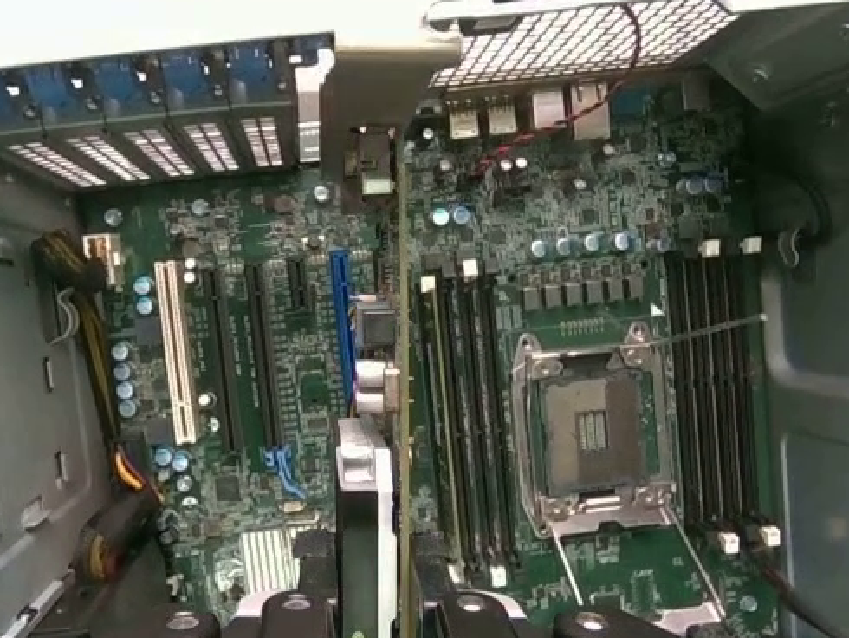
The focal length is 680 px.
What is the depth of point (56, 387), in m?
0.28
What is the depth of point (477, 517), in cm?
33.6
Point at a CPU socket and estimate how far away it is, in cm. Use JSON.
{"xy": [593, 439], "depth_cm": 33.7}
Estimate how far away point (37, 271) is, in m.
0.27
